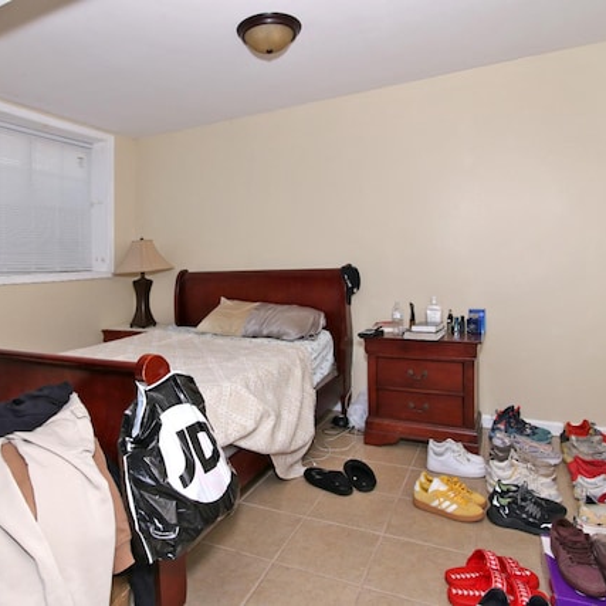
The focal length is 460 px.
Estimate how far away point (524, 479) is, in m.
2.236
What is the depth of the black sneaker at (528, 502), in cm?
204.7
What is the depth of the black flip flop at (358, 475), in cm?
236.9
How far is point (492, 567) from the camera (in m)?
1.584
